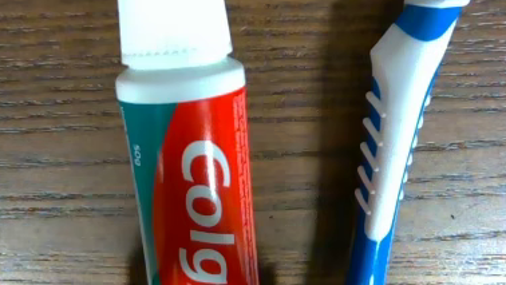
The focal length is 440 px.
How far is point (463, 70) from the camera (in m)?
0.083
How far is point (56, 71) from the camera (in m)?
0.087
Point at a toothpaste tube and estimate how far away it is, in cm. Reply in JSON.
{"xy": [180, 86], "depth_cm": 6.8}
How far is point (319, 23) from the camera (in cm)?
8.2
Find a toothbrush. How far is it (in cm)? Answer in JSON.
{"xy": [408, 51], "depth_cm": 7.4}
